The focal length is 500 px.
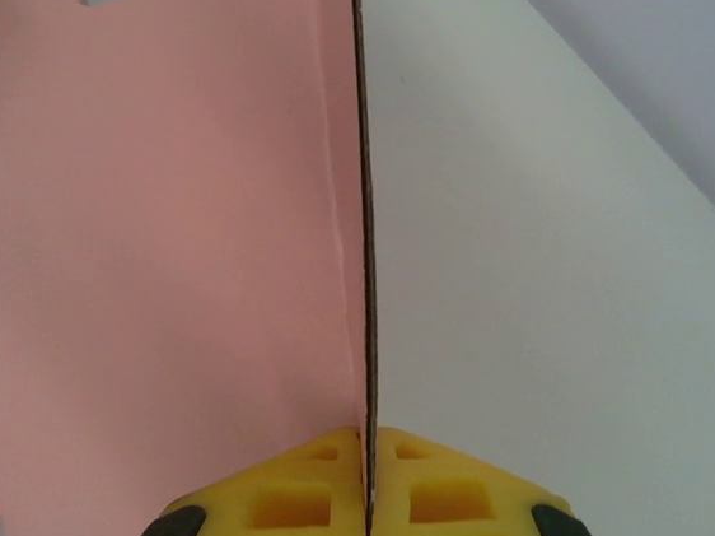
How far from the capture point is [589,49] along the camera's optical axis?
43.7 cm

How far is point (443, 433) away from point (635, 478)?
150 millimetres

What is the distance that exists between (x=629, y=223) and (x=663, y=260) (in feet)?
0.14

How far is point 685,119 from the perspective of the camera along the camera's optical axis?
1.429 feet

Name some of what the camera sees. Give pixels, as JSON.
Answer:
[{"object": "raised edge panel", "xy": [363, 209]}]

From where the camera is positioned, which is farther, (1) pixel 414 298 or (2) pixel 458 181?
(2) pixel 458 181

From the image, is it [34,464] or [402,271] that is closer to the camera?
[34,464]

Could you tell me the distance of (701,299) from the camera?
1.322 ft

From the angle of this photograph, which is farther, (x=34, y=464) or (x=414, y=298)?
(x=414, y=298)

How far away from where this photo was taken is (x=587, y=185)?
1.273ft

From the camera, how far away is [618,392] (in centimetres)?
34.5

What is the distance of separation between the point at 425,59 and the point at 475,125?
0.199 ft

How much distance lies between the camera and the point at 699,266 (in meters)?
0.41

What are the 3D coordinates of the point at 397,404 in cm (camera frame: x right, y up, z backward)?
(2.3, -7.8, -28.5)

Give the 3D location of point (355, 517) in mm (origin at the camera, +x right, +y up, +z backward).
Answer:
(0, -31, -63)

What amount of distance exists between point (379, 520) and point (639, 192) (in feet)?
1.40

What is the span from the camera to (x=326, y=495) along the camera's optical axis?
6.9cm

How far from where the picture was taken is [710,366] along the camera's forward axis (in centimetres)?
38.6
